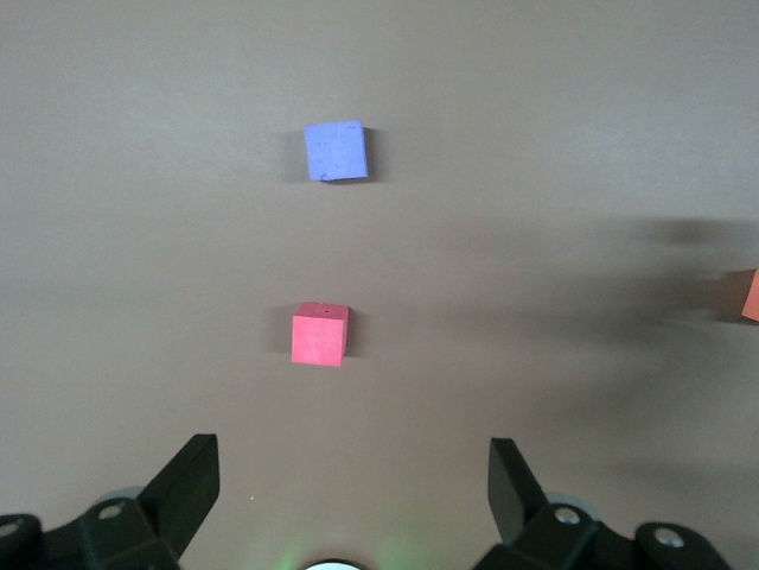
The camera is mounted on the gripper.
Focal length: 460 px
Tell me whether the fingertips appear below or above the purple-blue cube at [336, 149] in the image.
In the image, the fingertips are below the purple-blue cube at [336, 149].
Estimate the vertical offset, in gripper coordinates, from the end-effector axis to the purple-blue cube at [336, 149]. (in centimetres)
It's 18.4 centimetres up in the gripper's frame.
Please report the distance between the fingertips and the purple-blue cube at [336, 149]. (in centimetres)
Around 39.4 centimetres to the purple-blue cube at [336, 149].
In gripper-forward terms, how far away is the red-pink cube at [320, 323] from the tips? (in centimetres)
I'd say 37.6 centimetres.
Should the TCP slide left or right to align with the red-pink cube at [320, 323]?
left
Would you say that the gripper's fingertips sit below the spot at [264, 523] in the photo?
No.
